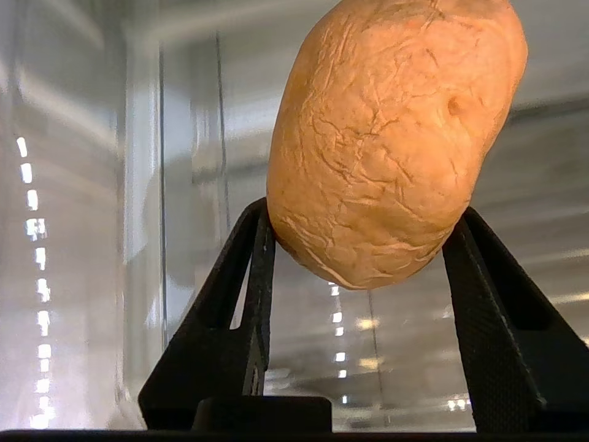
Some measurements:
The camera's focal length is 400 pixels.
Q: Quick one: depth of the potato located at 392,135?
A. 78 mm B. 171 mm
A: A.
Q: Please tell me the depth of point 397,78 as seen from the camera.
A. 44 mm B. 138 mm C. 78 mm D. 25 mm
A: C.
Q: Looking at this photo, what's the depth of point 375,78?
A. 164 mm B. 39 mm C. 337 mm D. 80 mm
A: D.
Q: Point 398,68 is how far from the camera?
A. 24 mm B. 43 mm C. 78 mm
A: C.
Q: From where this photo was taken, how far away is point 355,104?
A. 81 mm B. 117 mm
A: A.
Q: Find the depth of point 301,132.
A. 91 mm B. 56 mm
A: A.
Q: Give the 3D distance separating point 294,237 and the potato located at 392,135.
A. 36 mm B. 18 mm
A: A.
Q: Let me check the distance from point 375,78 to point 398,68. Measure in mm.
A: 5 mm.
